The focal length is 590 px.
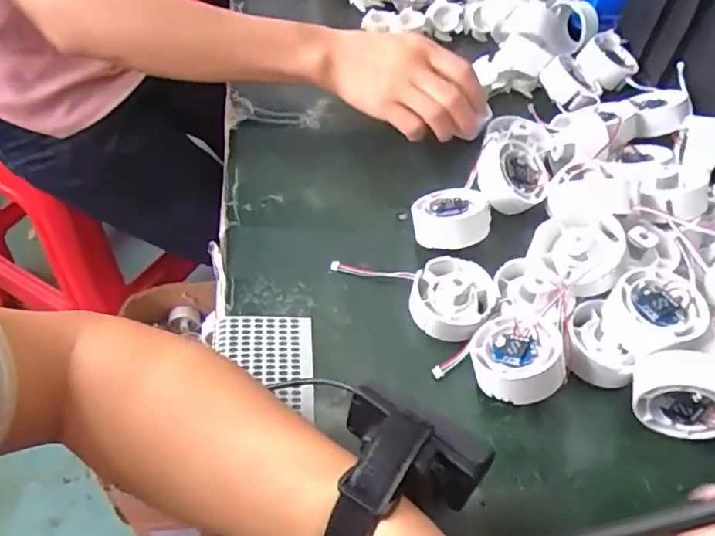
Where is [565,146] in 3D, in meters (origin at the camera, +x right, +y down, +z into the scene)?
(0.170, -0.099, 0.480)

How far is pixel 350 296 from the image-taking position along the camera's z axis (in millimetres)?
408

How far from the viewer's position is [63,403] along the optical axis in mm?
309

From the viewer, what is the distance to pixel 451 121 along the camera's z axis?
18.73 inches

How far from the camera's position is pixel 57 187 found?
2.829 ft

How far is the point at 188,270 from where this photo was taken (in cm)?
104.8

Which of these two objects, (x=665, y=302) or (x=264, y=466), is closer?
(x=264, y=466)

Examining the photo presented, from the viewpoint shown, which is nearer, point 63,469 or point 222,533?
point 222,533

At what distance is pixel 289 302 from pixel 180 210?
1.779ft

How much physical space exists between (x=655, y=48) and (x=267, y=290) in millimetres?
438

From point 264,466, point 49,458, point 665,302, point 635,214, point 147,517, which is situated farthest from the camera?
point 49,458

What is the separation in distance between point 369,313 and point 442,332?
51 mm

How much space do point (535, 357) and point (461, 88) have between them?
22.3cm

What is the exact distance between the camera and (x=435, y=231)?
1.375 ft

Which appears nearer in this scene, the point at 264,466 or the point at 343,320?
the point at 264,466

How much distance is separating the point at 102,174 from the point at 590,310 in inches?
27.91

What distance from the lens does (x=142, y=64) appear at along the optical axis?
482 millimetres

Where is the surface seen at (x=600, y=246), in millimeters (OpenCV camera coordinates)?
(156, -14, 378)

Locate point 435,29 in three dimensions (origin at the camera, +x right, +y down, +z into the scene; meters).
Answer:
(0.081, -0.247, 0.612)

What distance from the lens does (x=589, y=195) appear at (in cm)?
39.1

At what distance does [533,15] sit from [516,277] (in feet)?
0.947

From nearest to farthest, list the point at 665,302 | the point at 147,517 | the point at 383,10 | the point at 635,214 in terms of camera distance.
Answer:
the point at 665,302 → the point at 635,214 → the point at 383,10 → the point at 147,517

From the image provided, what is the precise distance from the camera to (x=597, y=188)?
0.393 metres
